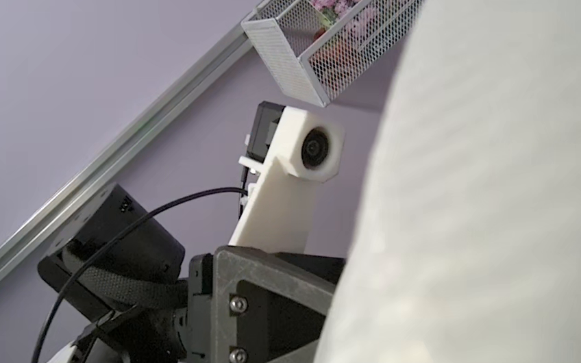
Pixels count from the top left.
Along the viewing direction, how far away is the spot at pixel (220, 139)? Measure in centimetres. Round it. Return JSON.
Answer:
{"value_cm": 65}
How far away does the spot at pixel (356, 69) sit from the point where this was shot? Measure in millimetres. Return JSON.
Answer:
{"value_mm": 546}
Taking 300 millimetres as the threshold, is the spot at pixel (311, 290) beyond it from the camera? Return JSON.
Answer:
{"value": false}
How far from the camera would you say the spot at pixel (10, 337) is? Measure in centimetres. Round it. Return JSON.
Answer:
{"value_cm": 61}
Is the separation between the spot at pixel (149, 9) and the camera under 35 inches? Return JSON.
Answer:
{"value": true}
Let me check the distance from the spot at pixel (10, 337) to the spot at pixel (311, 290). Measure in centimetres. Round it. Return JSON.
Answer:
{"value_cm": 62}
